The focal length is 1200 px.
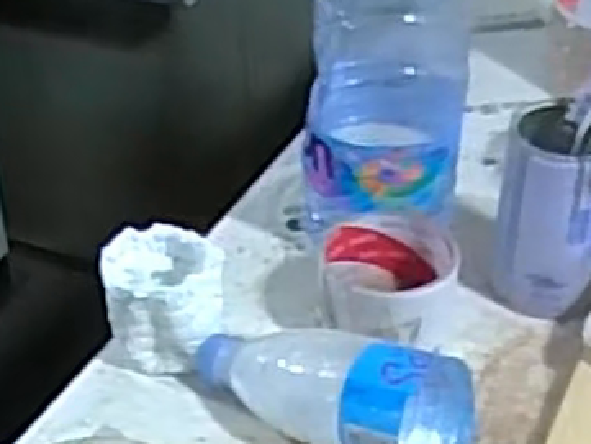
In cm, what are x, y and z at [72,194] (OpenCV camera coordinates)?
(-37.6, -4.8, 200.8)

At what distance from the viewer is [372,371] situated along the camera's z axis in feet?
2.01

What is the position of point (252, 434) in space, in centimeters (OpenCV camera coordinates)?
(-2.4, 12.1, 67.8)

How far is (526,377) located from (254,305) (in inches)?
6.82

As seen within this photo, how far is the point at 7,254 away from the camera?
2051 mm

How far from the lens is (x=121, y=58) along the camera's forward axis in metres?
1.89

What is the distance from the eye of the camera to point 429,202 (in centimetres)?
76.9

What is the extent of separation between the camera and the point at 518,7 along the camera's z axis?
1.09 metres

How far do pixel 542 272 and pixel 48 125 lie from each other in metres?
1.32

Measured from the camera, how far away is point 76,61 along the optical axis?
73.72 inches

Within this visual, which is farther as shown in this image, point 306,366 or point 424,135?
point 424,135

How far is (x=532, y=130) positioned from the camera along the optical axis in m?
0.74

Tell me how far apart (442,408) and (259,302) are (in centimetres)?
16.5

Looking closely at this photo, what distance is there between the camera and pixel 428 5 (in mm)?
712

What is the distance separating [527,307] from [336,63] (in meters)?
0.19

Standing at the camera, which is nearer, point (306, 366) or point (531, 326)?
point (306, 366)

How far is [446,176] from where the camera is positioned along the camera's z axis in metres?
0.78

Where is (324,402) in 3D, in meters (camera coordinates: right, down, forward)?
(0.015, 0.094, 0.626)

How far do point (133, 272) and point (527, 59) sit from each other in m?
0.44

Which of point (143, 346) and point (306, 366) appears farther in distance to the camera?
point (143, 346)
